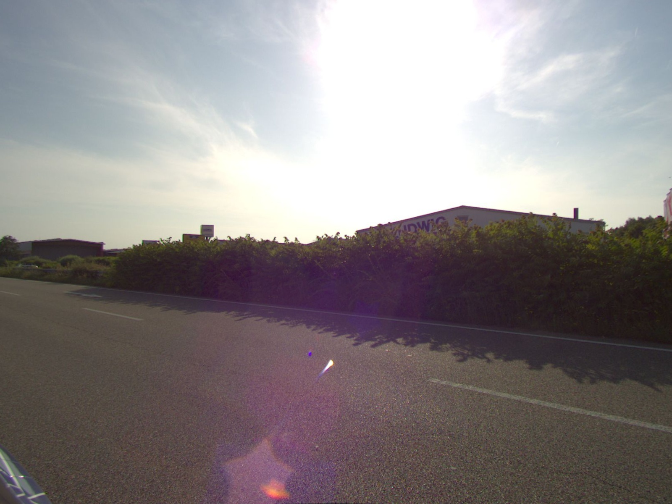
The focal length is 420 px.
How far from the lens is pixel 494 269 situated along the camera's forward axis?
924cm

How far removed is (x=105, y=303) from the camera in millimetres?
14677

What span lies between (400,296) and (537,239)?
3.75 meters

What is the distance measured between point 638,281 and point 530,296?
6.17 ft

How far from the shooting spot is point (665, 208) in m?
34.0

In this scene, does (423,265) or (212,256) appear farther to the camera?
(212,256)

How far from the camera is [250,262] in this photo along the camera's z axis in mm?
14740

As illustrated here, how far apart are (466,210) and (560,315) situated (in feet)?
152

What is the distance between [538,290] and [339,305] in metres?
5.13

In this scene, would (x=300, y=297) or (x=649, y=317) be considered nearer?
(x=649, y=317)

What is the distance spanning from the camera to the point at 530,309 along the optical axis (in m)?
8.81

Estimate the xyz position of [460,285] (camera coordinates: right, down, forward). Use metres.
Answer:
(2.98, 0.79, 10.04)

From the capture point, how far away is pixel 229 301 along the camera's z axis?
46.8 ft

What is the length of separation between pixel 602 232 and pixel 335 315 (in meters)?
6.04

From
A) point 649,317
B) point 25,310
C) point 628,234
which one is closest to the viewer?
point 649,317

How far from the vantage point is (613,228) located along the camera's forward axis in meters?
8.40

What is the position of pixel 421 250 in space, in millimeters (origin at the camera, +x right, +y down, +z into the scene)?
(2130, -21, 10447)

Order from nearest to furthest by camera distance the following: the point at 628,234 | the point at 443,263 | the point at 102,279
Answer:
the point at 628,234 → the point at 443,263 → the point at 102,279

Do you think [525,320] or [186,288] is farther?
[186,288]

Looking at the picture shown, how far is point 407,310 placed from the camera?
33.3 feet

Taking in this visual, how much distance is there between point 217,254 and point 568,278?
1254 centimetres

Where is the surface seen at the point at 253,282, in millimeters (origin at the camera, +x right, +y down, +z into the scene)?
(-2961, 1048, 15049)

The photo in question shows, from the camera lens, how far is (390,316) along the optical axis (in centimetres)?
1030
